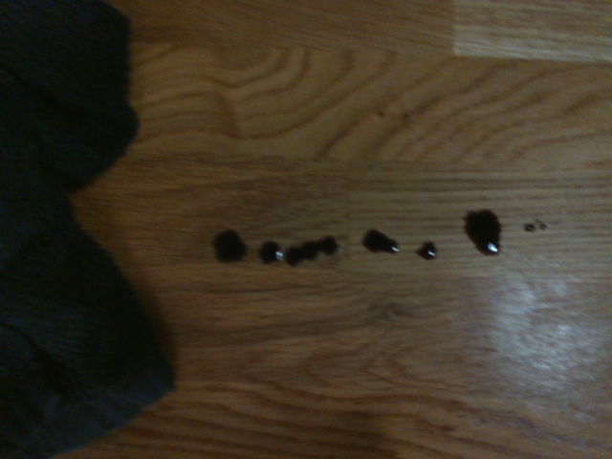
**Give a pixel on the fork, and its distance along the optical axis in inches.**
No fork visible

**How much distance separates the camera from the rag (inches)? Leave out the unit.**
9.5

**Where along the depth axis is the spill near (330, 247), counting from the camera (inches)? Leave out the unit.**
10.5

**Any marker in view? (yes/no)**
No

